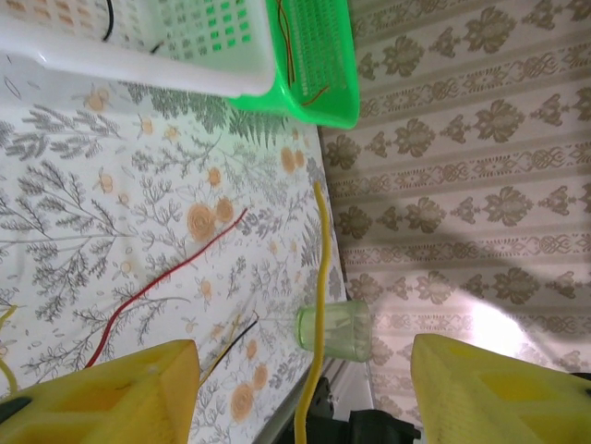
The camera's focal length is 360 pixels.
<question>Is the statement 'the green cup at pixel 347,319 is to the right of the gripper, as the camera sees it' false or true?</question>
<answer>True</answer>
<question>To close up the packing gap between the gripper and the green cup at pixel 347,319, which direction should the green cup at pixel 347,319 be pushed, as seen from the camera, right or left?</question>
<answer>Left</answer>
